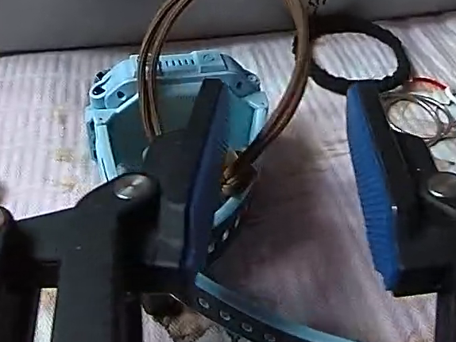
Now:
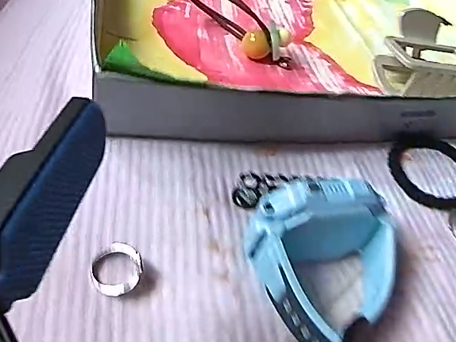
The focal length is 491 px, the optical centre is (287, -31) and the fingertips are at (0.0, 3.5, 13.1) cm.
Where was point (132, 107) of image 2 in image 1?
out of view
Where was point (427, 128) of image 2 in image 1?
[345, 8]
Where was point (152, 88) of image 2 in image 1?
out of view
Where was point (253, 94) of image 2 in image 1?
out of view
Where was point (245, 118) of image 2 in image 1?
[107, 10]
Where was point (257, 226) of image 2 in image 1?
[89, 112]
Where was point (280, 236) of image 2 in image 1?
[105, 123]
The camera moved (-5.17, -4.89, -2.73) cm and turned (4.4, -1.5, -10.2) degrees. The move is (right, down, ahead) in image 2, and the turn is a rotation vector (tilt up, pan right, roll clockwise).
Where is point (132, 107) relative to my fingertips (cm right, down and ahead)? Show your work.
Same point in image 1: out of view, so can't triangulate
Estimated depth ≈ 19.9 cm
Right of the camera ≈ -6.7 cm
Down from the camera ≈ 6.0 cm
Offset = (right, down, depth) − fingertips = (-6.7, 6.0, 19.9) − (0.0, 3.5, 13.1) = (-6.7, 2.5, 6.8) cm
Would closing now pinch that exact spot? no
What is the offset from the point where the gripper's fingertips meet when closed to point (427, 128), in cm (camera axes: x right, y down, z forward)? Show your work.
Same point in image 1: (345, 8)
Lens distortion: too large to triangulate
Estimated depth ≈ 25.8 cm
Right of the camera ≈ 7.8 cm
Down from the camera ≈ 9.0 cm
Offset = (right, down, depth) − fingertips = (7.8, 9.0, 25.8) − (0.0, 3.5, 13.1) = (7.8, 5.5, 12.7) cm
Would closing now pinch that exact spot? no
